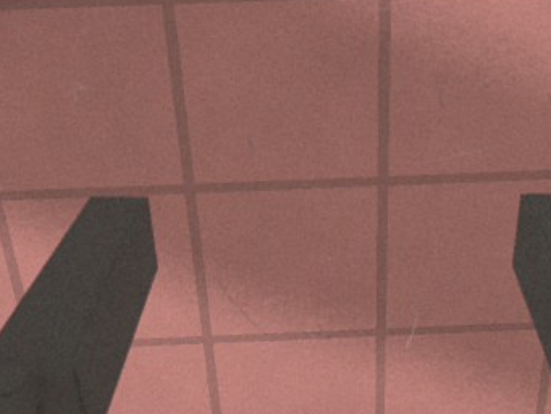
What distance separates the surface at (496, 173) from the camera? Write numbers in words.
Twenty centimetres
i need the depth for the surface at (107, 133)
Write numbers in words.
Twenty centimetres
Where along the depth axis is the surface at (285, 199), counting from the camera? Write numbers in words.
Twenty centimetres
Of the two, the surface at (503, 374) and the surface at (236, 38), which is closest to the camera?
The surface at (236, 38)
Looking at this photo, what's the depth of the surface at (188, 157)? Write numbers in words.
Twenty centimetres
